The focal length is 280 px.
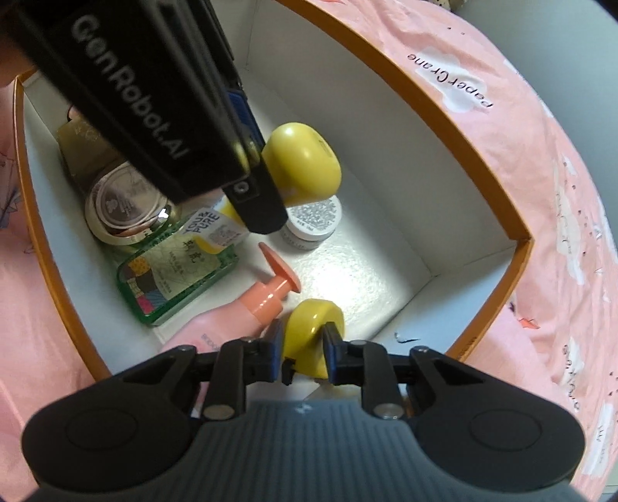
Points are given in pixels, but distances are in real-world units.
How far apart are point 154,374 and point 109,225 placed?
0.145 metres

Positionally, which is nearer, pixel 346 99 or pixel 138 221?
pixel 138 221

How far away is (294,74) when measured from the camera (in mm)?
225

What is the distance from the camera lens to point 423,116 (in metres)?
0.159

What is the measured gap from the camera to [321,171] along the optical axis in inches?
4.64

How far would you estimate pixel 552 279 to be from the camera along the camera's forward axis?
31.2cm

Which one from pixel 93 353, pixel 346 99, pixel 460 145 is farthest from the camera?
pixel 346 99

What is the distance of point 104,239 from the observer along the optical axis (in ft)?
0.543

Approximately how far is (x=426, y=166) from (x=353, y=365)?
151 millimetres

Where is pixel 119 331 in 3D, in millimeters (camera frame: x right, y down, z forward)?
(-95, 37, 123)

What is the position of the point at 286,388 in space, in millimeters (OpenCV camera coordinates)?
(-13, 92, 192)

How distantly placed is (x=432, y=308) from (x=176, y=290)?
0.166 m

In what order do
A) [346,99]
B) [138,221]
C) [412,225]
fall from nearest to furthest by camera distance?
[138,221] < [346,99] < [412,225]

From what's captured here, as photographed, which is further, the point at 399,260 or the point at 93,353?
the point at 399,260

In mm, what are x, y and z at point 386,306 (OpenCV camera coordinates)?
(66, 38, 229)

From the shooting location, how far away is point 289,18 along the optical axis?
0.584 feet

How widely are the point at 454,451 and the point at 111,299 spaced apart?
0.171 m

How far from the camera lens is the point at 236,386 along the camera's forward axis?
0.068 meters

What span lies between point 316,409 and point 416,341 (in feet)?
0.376

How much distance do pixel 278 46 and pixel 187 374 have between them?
10.46 inches

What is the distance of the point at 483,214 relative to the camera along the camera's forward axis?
0.165 m

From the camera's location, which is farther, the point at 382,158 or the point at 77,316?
the point at 382,158

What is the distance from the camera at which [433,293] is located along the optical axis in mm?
202
